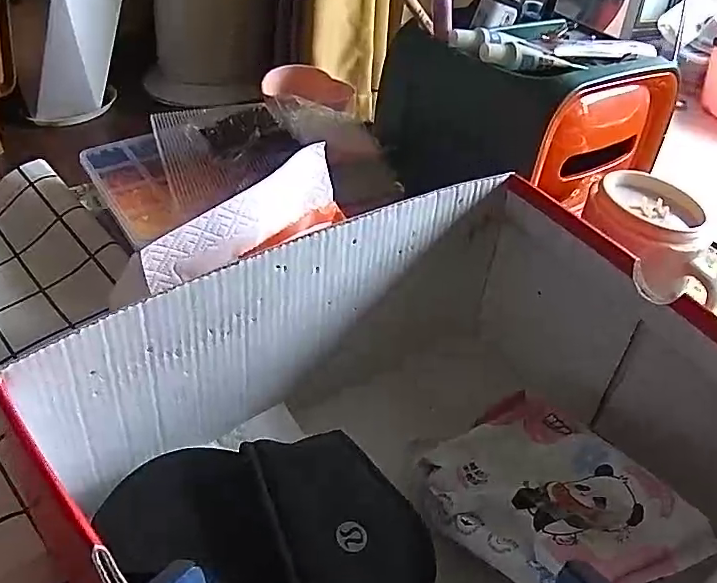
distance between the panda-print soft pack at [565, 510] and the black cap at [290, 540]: 116 mm
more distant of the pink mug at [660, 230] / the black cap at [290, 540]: the pink mug
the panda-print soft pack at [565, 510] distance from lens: 296 mm
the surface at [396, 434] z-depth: 366 mm
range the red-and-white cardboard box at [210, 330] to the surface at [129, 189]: 193 mm
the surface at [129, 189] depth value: 453 mm
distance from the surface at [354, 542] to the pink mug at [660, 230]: 257 mm
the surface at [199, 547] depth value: 263 mm
